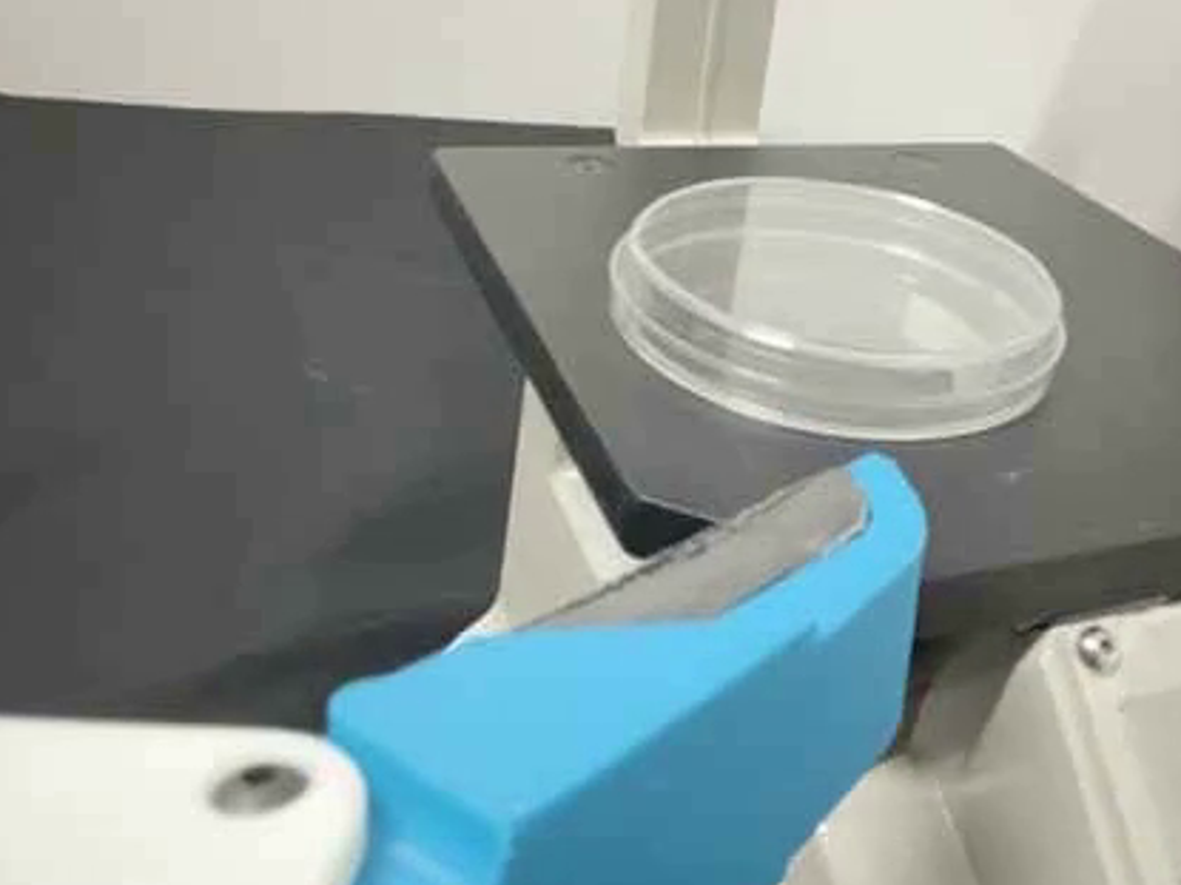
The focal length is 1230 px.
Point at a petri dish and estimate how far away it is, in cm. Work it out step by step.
Pixel: (812, 305)
Edges: (610, 275), (1066, 343)
Size in pixels = √((1066 - 610)² + (343 - 275)²) = 461 px
Real size ≈ 8.8 cm
Depth = focal length · real size / size in pixels = 1230 · 8.8 / 461 = 23.5 cm
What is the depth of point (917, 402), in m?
0.22
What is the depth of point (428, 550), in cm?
45.9
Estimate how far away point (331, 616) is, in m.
0.42
